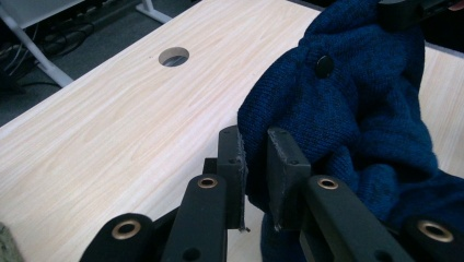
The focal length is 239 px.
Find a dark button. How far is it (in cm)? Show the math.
Location: (325, 66)
Endpoints: (324, 56), (324, 78)
Size in pixels = 78 - 56 = 22 px
Physical size: about 1.1 cm
Depth = focal length * physical size / size in pixels = 239 * 1.1 / 22 = 12.0 cm
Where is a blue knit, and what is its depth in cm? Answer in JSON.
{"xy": [351, 124], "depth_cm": 10.9}
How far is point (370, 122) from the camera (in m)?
0.146
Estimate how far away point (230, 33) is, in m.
0.410
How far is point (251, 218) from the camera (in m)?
0.234
